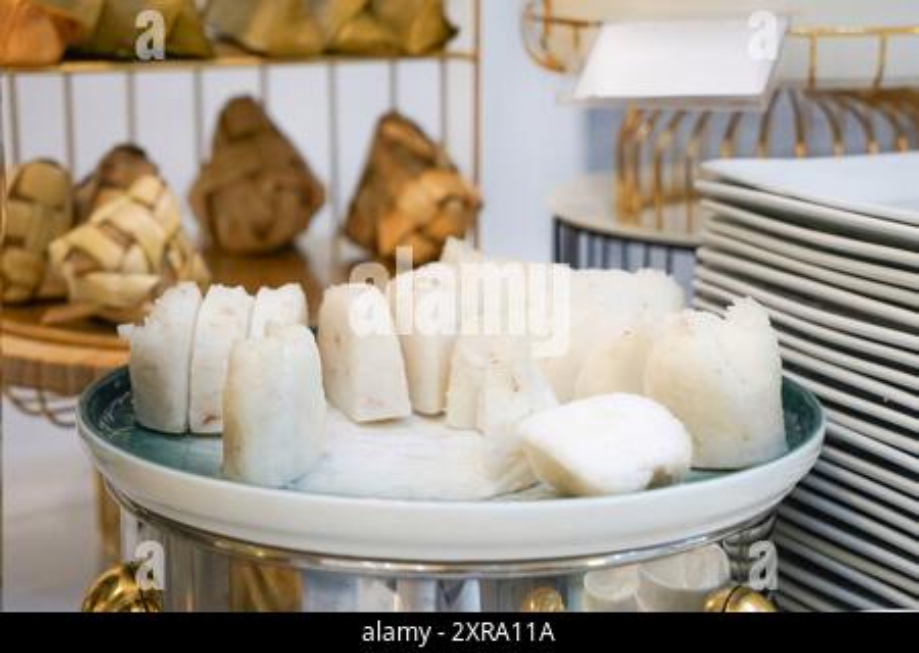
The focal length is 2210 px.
3D dist the white ceramic plate seen at (427, 517) to the rice cake block seen at (607, 445): 8.6 cm
depth reading for the white ceramic plate seen at (427, 517): 90.4 cm
depth of the ketupat seen at (721, 384): 99.1 cm
the rice cake block seen at (607, 445) z distance from camera: 93.4 cm
